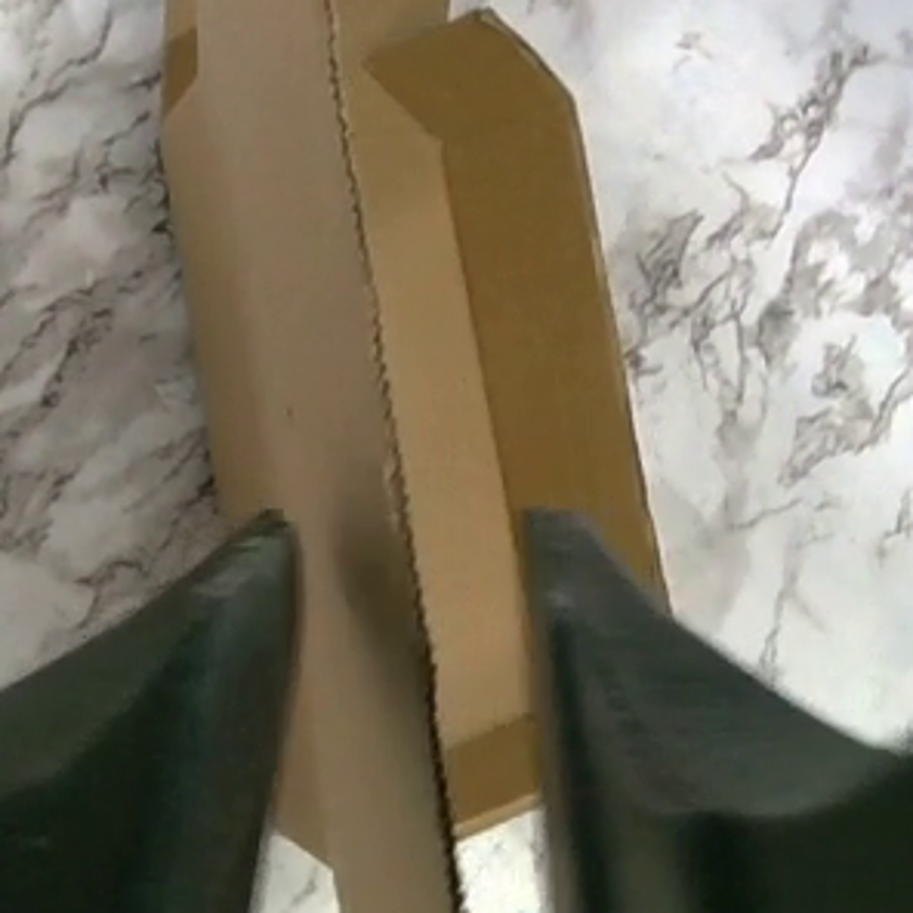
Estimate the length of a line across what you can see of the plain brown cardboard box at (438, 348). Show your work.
Real size ≈ 11.4 cm
Edge pixels: (203, 392), (613, 317)
Size in pixels = sqrt((613 - 203)^2 + (392 - 317)^2) = 417 px
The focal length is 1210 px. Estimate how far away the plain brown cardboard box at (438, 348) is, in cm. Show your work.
Depth = focal length * real size / size in pixels = 1210 * 11.4 / 417 = 33.1 cm
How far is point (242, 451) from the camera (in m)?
0.285
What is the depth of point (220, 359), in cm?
29.0
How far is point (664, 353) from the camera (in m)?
0.411
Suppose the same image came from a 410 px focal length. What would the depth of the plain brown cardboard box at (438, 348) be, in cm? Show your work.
Depth = focal length * real size / size in pixels = 410 * 11.4 / 417 = 11.2 cm
